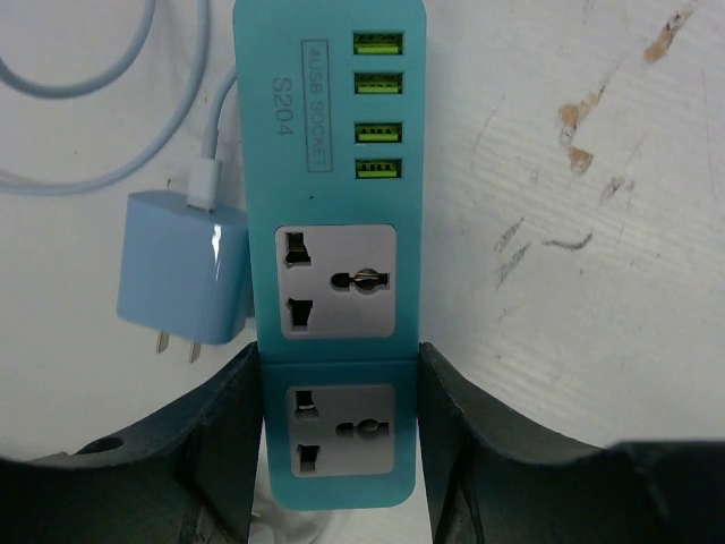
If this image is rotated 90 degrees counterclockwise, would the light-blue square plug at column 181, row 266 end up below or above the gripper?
below
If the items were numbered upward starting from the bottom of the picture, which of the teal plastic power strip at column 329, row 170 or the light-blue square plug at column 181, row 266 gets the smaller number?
the light-blue square plug
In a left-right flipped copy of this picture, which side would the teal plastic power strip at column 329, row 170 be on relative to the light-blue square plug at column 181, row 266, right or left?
left
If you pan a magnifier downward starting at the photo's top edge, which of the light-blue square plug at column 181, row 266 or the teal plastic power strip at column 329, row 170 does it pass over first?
the teal plastic power strip
